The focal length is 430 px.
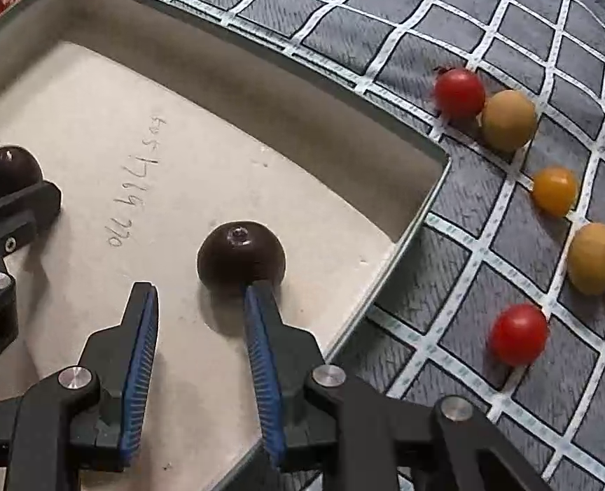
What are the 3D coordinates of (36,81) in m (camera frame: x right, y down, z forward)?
(-0.132, -0.082, 0.175)

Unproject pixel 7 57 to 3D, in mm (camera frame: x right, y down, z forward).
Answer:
(-148, -95, 166)

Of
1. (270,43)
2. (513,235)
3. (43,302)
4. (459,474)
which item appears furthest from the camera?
(270,43)

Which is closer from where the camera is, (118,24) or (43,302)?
(43,302)

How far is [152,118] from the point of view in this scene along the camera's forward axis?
0.169 m

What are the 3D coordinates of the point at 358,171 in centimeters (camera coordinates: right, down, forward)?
(2.2, -2.7, 16.0)

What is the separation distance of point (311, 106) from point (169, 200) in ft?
0.210

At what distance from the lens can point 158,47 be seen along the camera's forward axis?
0.171m

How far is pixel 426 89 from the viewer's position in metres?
0.185

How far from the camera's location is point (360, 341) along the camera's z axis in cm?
14.7

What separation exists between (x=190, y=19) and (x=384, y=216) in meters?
0.110

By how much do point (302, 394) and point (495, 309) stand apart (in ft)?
0.337

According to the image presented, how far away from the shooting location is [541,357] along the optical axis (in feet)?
0.480

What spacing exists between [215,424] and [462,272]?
10.3 centimetres

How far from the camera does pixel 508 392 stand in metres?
0.142

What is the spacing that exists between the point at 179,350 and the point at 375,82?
141mm

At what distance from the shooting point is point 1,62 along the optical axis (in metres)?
0.165

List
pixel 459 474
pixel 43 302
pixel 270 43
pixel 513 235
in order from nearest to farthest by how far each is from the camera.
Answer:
pixel 459 474 → pixel 43 302 → pixel 513 235 → pixel 270 43

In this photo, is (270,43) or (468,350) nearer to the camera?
(468,350)

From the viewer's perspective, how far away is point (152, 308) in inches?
4.07

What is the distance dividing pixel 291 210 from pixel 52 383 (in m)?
0.108

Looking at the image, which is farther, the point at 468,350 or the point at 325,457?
the point at 468,350

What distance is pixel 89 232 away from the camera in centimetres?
15.0
